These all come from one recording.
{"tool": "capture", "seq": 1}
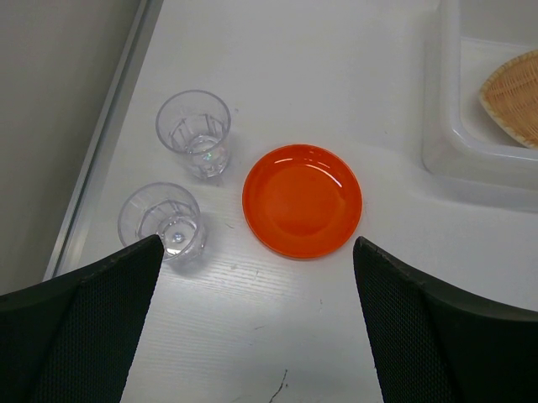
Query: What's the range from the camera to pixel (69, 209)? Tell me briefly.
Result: I'd estimate 0.43 meters.
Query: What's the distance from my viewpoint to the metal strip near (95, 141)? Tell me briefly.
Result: Estimated at 0.46 meters.
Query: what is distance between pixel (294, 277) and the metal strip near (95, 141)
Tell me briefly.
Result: Looks like 0.33 meters.
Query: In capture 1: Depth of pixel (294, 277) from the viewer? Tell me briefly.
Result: Roughly 0.40 meters.
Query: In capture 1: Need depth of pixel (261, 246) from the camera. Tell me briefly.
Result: About 0.41 meters.
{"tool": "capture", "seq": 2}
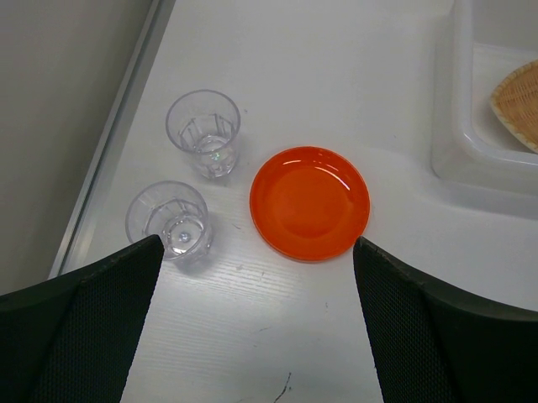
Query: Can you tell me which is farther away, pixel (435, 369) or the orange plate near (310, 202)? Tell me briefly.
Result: I'd go with the orange plate near (310, 202).
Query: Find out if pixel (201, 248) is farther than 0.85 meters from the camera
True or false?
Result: False
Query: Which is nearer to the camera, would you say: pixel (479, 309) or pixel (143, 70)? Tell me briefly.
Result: Pixel (479, 309) is closest.
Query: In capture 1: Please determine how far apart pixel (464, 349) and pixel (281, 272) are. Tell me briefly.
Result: Around 0.35 meters, point to point.
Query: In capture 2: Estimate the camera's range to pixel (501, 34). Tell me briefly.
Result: 0.49 meters from the camera.
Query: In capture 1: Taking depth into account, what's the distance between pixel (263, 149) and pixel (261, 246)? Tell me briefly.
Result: ~0.13 meters
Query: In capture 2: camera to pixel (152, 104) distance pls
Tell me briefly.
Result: About 0.47 meters.
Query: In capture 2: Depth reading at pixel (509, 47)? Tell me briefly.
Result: 0.51 meters.
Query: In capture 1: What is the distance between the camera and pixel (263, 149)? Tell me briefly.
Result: Around 0.45 meters.
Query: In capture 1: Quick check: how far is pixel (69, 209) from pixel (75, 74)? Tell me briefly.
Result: Roughly 0.19 meters in a straight line.
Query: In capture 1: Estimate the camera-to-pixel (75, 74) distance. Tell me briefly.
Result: 0.46 meters, roughly.
